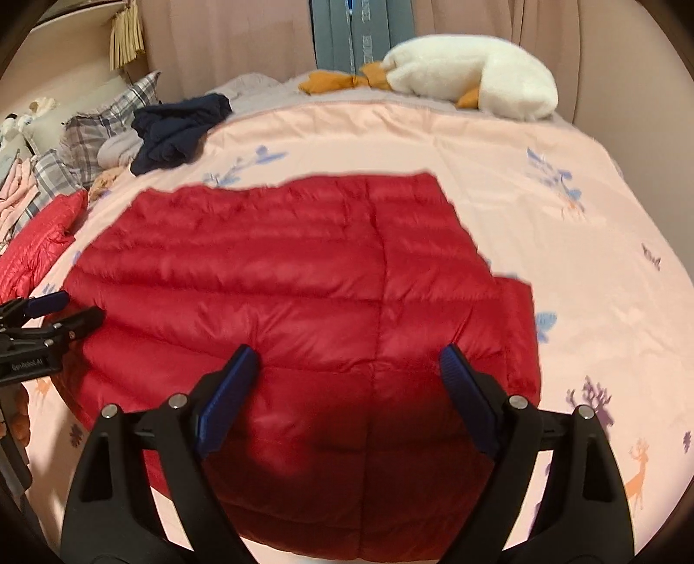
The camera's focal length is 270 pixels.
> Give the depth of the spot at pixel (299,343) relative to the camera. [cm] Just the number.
11.5
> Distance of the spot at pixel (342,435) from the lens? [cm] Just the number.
9.3
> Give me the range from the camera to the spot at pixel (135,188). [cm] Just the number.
48.5
